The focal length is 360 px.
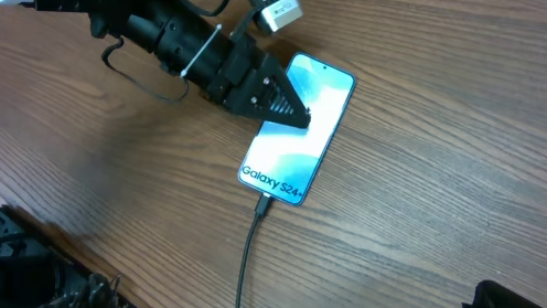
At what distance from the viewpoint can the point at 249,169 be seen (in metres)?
0.406

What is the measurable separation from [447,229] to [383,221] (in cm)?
6.2

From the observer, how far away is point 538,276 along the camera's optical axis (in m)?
0.304

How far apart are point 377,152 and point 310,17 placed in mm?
192

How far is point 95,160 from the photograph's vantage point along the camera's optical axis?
0.501 metres

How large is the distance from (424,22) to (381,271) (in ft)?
0.907

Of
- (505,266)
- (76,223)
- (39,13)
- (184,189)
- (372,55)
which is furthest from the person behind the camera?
(39,13)

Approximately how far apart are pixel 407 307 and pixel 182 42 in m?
0.323

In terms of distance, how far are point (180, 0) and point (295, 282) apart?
0.971ft

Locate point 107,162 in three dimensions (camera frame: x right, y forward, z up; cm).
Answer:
(-22.0, 49.3, -1.2)

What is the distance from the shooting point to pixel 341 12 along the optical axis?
432 mm

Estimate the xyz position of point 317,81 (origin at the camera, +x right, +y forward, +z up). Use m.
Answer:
(0.051, 0.409, 0.083)

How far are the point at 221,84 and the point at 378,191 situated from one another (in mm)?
192

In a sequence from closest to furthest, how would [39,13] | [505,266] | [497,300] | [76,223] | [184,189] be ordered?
[497,300] → [505,266] → [184,189] → [76,223] → [39,13]

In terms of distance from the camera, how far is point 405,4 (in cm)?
40.7

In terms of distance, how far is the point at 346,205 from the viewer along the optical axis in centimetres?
37.5

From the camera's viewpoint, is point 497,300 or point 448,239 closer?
point 497,300

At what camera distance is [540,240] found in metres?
0.310

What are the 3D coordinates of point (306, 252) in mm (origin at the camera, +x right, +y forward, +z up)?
(35, 378, -105)

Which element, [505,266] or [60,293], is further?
[60,293]

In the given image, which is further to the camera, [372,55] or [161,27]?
[372,55]

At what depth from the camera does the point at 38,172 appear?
0.530 meters

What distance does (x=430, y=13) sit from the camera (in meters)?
0.395
